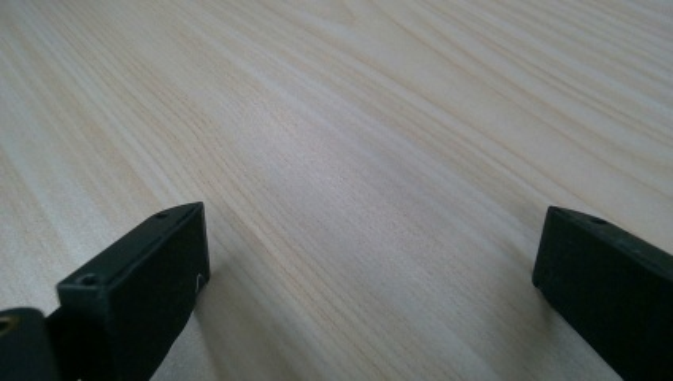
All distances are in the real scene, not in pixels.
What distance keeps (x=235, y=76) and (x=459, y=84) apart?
0.086 meters

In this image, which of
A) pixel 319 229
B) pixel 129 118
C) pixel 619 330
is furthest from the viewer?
pixel 129 118

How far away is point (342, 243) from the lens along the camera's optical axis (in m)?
0.102

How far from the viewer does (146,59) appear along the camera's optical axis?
0.139 meters

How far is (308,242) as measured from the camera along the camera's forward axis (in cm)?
10.3

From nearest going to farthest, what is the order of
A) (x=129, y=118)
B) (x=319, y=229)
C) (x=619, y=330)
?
(x=619, y=330) < (x=319, y=229) < (x=129, y=118)

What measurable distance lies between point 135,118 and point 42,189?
37mm

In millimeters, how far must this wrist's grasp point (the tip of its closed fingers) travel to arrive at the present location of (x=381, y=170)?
14

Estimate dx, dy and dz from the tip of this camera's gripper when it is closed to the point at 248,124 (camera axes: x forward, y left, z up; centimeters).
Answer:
(1.0, 4.0, 3.0)

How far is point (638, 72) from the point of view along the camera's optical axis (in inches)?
5.23

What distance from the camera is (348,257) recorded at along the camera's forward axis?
10.0cm

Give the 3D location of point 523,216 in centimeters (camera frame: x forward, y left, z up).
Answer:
(10.6, -5.8, -0.8)

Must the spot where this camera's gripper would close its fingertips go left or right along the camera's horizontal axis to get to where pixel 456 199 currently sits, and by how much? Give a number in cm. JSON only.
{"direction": "right", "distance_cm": 2.9}

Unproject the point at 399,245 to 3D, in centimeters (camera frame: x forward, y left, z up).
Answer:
(10.2, -1.9, -1.6)

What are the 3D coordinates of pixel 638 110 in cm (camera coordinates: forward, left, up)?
(12.4, -11.0, 2.9)

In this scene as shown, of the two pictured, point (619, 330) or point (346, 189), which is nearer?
point (619, 330)

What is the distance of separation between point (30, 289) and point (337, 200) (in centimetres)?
9.1

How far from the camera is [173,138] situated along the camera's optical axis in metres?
0.120

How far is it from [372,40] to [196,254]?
0.366ft

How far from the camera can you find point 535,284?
0.315 ft

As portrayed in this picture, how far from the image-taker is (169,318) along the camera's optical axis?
2.49 inches

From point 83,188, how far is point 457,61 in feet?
0.468

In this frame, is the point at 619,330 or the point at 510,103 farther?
the point at 510,103

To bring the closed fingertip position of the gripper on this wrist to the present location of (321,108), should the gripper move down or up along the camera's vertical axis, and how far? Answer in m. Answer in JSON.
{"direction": "up", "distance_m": 0.036}

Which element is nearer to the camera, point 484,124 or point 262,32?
point 484,124

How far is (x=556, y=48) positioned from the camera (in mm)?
139

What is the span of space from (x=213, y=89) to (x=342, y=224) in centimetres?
7.3
